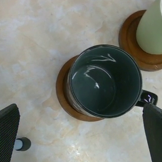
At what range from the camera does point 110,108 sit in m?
0.325

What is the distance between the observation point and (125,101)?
11.37 inches

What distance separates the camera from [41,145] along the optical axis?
0.325 metres

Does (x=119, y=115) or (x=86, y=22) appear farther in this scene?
(x=86, y=22)

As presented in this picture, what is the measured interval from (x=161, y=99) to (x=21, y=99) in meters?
0.234

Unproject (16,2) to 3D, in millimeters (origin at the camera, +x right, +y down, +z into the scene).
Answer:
(-108, -130, 354)

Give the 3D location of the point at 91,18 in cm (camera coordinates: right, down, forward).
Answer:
(1.8, -10.8, 37.0)

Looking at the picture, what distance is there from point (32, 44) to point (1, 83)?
7.9 cm

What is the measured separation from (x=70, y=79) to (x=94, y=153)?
0.479 feet

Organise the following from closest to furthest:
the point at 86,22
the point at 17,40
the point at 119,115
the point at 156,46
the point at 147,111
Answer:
the point at 147,111
the point at 119,115
the point at 156,46
the point at 17,40
the point at 86,22

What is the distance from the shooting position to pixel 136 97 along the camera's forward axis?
261 millimetres

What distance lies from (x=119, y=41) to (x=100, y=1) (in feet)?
0.264

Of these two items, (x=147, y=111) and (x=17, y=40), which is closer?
(x=147, y=111)

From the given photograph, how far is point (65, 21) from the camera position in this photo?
1.188 ft

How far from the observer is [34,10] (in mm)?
357

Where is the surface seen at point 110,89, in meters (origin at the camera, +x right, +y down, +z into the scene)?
(0.047, 0.014, 0.347)

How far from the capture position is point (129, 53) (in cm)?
36.1

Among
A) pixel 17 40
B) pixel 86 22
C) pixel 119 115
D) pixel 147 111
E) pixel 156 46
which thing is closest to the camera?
pixel 147 111

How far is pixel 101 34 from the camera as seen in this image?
14.52 inches

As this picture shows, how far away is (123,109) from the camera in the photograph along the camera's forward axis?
26.4 cm

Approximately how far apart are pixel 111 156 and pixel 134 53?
17.3 cm

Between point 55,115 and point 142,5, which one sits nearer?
point 55,115

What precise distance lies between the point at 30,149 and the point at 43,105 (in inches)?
2.71
